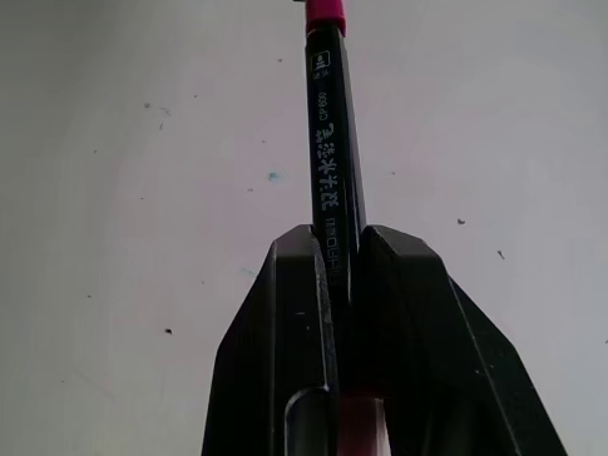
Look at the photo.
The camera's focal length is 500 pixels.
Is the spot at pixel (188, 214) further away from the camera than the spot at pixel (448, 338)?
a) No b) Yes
b

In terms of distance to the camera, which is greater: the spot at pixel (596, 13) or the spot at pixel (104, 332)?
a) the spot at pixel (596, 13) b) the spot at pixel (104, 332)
a

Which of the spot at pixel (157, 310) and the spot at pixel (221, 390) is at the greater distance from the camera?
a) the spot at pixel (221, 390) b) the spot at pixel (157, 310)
b

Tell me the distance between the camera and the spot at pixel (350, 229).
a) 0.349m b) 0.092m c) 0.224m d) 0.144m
b

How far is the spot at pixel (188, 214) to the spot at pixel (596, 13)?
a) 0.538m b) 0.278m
b

